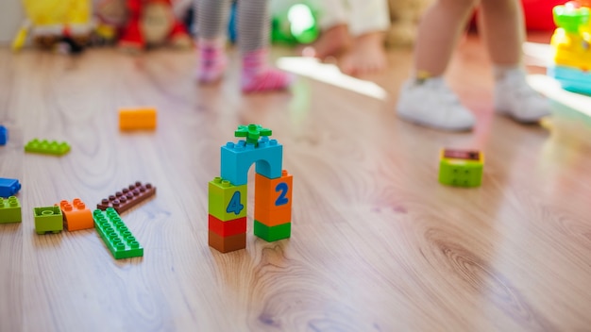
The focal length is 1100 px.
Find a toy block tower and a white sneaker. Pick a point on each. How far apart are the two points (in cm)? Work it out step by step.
Toy block tower: at (237, 191), depth ≈ 104.8 cm
White sneaker: at (433, 106), depth ≈ 156.4 cm
Offset in the image plane ≈ 27.6 cm
Depth offset = 156.4 − 104.8 = 51.6 cm
Total distance = √(offset in the image plane² + depth offset²) = √(27.6² + 51.6²) = 58.5 cm
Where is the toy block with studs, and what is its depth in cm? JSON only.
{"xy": [127, 197], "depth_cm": 118.8}
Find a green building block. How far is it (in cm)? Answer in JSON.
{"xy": [116, 234], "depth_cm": 108.7}
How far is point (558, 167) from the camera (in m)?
1.389
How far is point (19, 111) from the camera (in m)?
1.540
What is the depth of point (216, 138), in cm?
145.7
